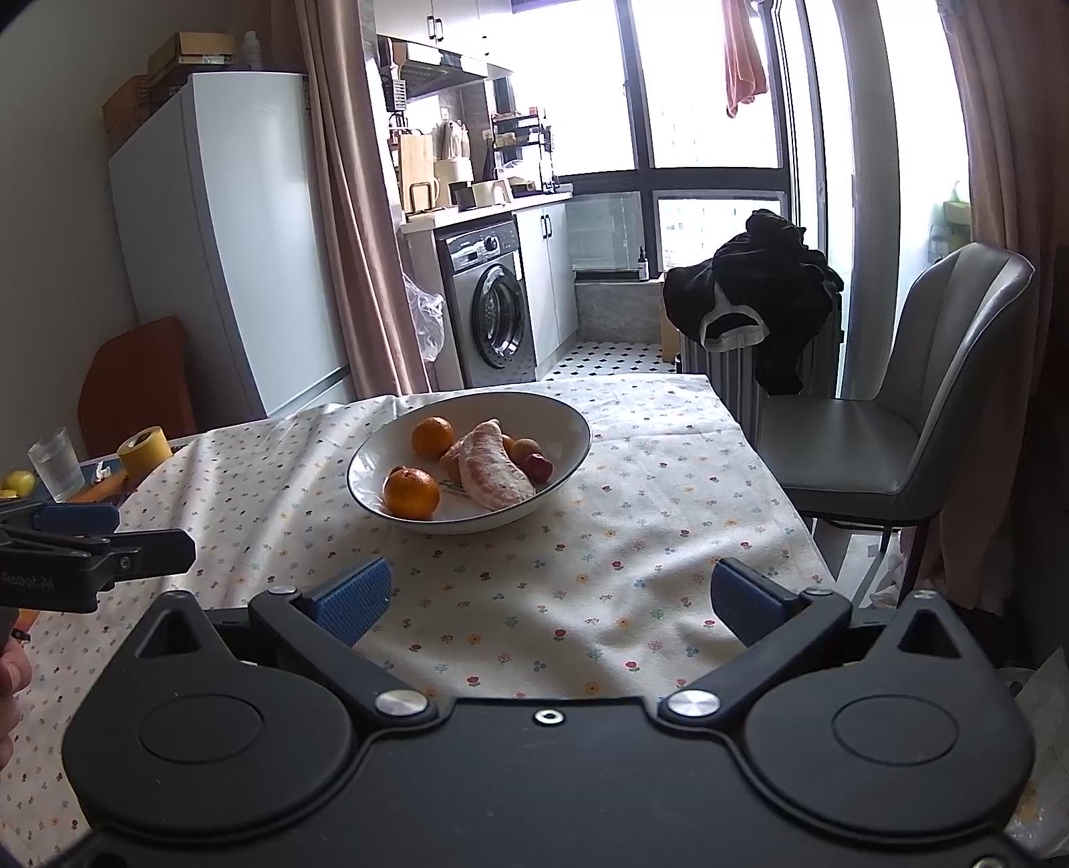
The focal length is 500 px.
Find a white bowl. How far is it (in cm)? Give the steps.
Position in the image: (558, 426)
Edge pixels: (351, 493), (590, 433)
Span in pixels = sqrt((590 - 351)^2 + (493 - 433)^2) = 246 px
True span: about 19.8 cm
Distance from the camera = focal length * true span / span in pixels = 500 * 19.8 / 246 = 40.2 cm
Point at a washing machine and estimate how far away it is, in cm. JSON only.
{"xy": [480, 260], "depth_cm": 182.8}
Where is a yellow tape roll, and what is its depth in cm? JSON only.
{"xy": [146, 450], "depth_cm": 50.3}
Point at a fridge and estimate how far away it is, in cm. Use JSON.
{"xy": [213, 185], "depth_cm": 79.1}
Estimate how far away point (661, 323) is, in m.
2.473
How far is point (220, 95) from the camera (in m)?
0.725
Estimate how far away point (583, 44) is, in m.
2.167
